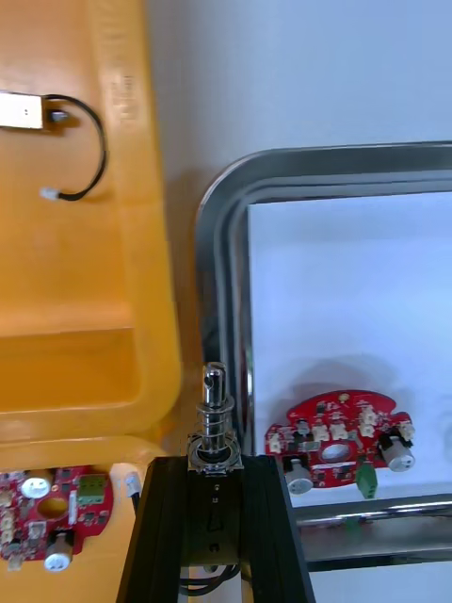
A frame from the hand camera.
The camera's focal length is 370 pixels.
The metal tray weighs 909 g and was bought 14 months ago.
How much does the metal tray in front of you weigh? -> The metal tray weighs 909 g.
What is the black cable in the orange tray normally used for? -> It is normally used to carry power or signals between electrical parts.
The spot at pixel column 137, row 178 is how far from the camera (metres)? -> About 0.122 m.
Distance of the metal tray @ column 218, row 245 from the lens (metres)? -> About 0.174 m.
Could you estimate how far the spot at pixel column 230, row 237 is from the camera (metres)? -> About 0.185 m.
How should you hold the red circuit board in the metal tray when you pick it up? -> Gently, by its edges.
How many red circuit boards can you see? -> You can see two red circuit boards.
